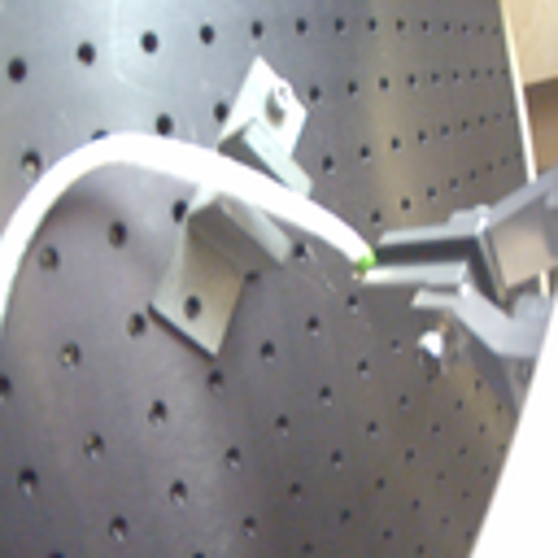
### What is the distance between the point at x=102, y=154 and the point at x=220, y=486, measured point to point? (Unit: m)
0.106 meters

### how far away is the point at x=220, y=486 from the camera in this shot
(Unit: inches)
7.0 inches

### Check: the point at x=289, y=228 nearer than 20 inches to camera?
yes

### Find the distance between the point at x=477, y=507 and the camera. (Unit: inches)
11.5 inches

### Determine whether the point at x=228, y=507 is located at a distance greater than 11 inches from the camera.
no

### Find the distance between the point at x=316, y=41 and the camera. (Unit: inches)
8.2 inches

